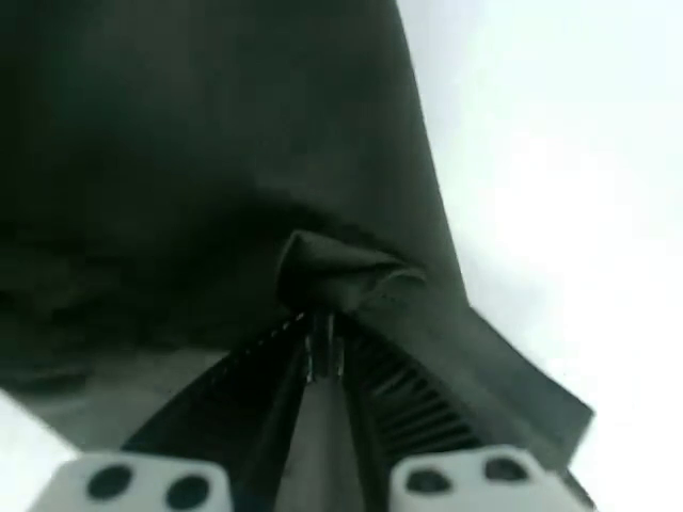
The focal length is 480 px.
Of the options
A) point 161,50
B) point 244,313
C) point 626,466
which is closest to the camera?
point 161,50

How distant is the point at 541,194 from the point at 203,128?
0.098m

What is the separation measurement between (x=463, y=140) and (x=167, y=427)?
0.102 metres

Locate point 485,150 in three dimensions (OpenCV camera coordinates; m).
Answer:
(0.037, -0.030, 0.136)

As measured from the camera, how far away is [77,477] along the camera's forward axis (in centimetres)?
7.1

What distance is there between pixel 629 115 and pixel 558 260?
0.047m

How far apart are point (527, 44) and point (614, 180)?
5.0 centimetres

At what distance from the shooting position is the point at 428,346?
0.149 m

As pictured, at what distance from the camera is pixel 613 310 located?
0.523ft

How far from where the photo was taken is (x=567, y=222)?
148 millimetres

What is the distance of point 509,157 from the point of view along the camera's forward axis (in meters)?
0.138

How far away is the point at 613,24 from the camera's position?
0.134 metres

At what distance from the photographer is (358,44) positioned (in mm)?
124

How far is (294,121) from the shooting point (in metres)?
0.130

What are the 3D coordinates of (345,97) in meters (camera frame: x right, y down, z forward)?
(-0.002, -0.042, 0.129)

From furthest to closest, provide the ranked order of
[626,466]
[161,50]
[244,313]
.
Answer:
1. [626,466]
2. [244,313]
3. [161,50]

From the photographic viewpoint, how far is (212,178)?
132mm

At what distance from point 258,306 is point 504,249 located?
7.5 centimetres

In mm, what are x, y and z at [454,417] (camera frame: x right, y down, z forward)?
(19, 30, 91)

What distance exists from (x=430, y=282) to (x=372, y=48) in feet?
0.220

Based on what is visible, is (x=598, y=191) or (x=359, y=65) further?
(x=598, y=191)

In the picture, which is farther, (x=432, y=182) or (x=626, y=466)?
(x=626, y=466)
